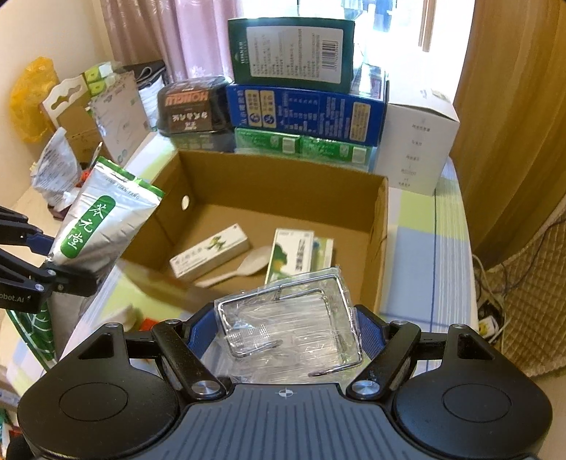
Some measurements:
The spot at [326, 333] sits 11.8 centimetres from the camera.
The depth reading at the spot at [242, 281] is 40.6 centimetres.
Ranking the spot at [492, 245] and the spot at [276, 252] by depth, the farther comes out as the spot at [492, 245].
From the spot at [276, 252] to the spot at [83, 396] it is 33.1 centimetres.
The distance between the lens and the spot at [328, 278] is 13.0 centimetres.
